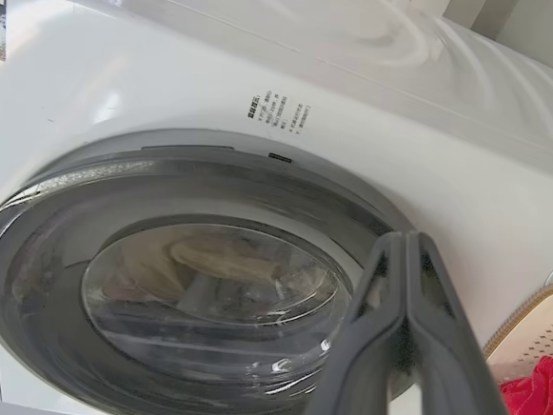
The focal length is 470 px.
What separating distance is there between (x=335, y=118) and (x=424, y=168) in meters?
0.101

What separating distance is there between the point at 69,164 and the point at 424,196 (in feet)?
1.073

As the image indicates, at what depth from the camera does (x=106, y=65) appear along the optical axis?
0.421m

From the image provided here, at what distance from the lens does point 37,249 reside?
495 millimetres

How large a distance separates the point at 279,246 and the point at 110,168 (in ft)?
0.593

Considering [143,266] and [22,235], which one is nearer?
[22,235]

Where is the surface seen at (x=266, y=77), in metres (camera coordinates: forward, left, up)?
(0.412, 0.007, 0.111)

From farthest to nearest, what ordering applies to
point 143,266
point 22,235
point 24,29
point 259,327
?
point 259,327 → point 143,266 → point 22,235 → point 24,29

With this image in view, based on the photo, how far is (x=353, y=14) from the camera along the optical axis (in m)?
0.634

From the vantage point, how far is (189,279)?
584 millimetres

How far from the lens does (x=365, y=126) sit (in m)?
0.419

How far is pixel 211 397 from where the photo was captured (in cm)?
69.7

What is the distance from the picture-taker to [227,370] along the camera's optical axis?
0.693m

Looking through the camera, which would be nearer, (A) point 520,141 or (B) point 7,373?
(A) point 520,141

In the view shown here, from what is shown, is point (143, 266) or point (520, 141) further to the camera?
point (143, 266)

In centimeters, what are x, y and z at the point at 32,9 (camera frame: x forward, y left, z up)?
(40.2, 18.2, 15.1)

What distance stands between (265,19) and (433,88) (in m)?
0.195

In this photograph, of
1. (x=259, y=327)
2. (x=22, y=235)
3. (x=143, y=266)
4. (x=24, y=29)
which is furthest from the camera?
(x=259, y=327)

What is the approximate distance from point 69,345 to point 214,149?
33.7cm

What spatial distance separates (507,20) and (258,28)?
0.906 metres

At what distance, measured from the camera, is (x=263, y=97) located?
0.418 metres

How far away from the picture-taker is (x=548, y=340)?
0.540m

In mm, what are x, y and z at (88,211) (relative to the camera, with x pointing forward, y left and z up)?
(466, 163, -4)
